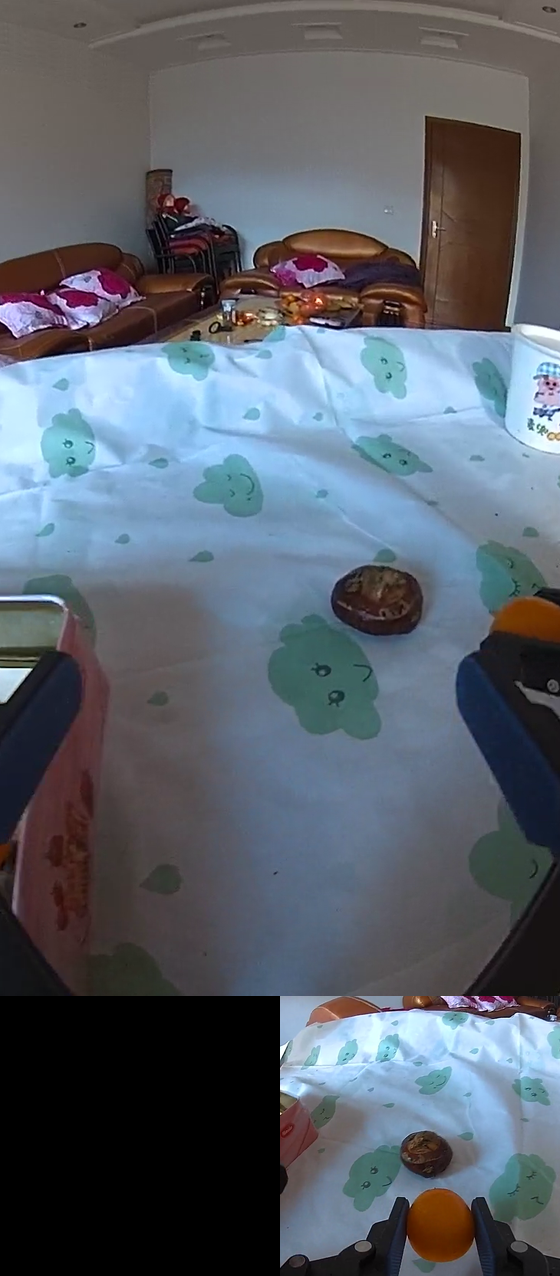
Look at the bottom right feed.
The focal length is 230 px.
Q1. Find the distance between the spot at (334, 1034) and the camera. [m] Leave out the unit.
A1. 0.419

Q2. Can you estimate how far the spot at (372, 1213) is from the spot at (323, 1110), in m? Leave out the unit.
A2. 0.169

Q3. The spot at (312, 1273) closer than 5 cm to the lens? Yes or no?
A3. no

